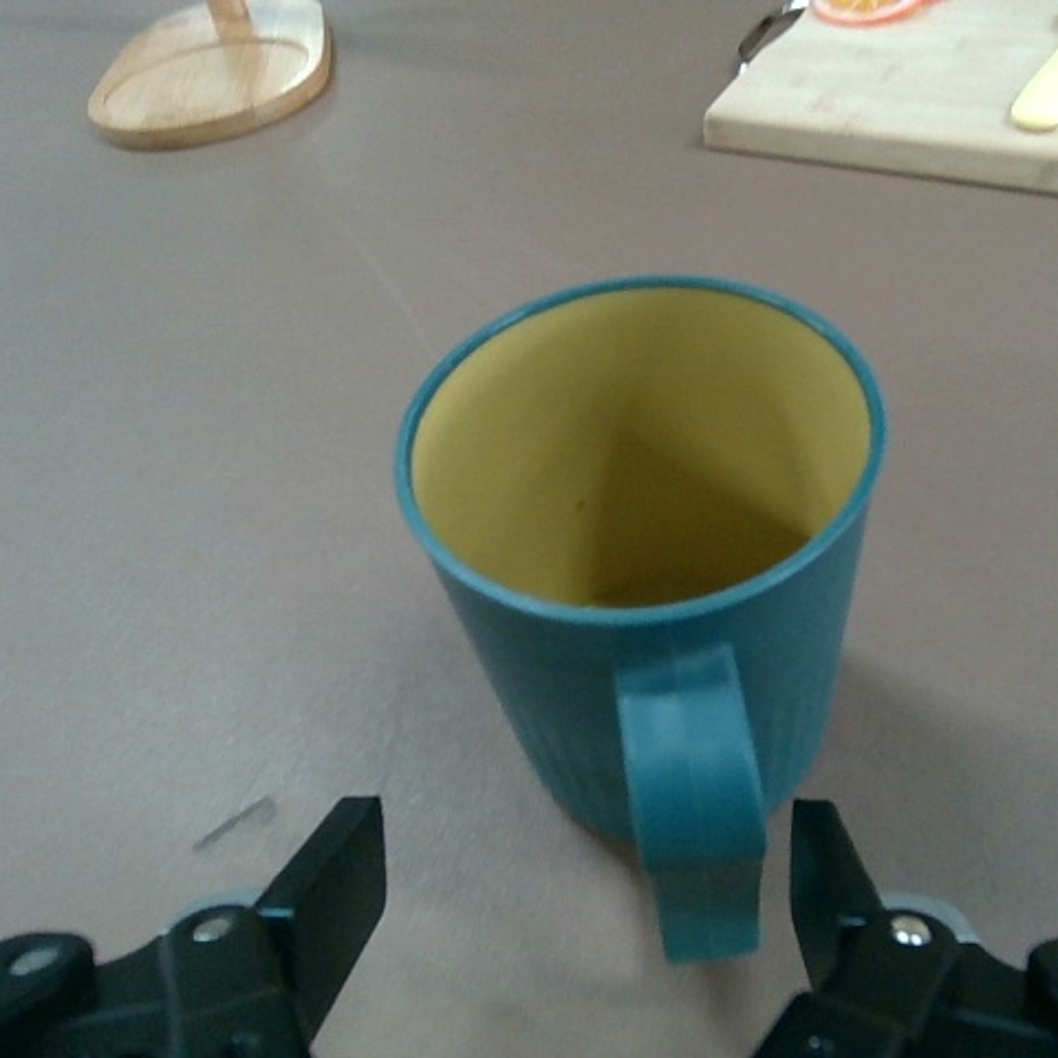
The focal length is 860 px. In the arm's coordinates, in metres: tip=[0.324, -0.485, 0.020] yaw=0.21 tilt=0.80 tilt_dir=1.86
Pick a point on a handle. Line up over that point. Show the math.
Handle: at (688, 748)
Going straight down, the gripper lands at: (604, 906)
Offset right in the image ≈ 0.022 m
Offset up in the image ≈ -0.007 m (as if seen from straight overhead; perspective puts the point's pixel above the landing spot)
Image right, in the arm's axes = (cos(yaw), sin(yaw)) = (cos(0.21), sin(0.21)) = (0.978, 0.208)
Image up, in the arm's axes = (-sin(yaw), cos(yaw)) = (-0.208, 0.978)
Move = offset right × image right + offset up × image up = 0.022 × (0.978, 0.208) + (-0.007) × (-0.208, 0.978) = (0.023, -0.002) m
Target = tip + move = (0.324, -0.485) + (0.023, -0.002) = (0.347, -0.487) m
Length of the move = √(0.023² + (-0.002)²) = 0.023 m
Lined up already (within 0.02 m)? 0.023 ≥ 0.02, so no
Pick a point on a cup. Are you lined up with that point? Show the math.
Cup: at (640, 461)
Going straight down, the gripper lands at: (604, 906)
Offset right in the image ≈ 0.014 m
Offset up in the image ≈ 0.088 m
Image right, in the arm's axes = (cos(yaw), sin(yaw)) = (cos(0.21), sin(0.21)) = (0.978, 0.208)
Image up, in the arm's axes = (-sin(yaw), cos(yaw)) = (-0.208, 0.978)
Move = offset right × image right + offset up × image up = 0.014 × (0.978, 0.208) + 0.088 × (-0.208, 0.978) = (-0.005, 0.089) m
Target = tip + move = (0.324, -0.485) + (-0.005, 0.089) = (0.319, -0.396) m
Length of the move = √((-0.005)² + 0.089²) = 0.089 m
Lined up (within 0.02 m)? 0.089 ≥ 0.02, so no
